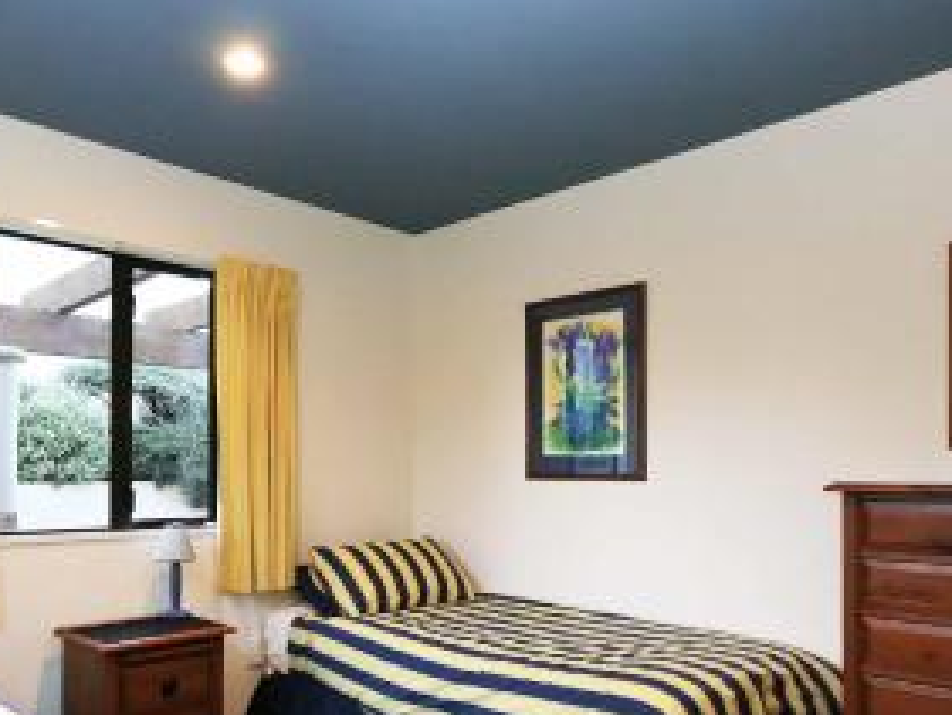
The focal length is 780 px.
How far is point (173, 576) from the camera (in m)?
3.172
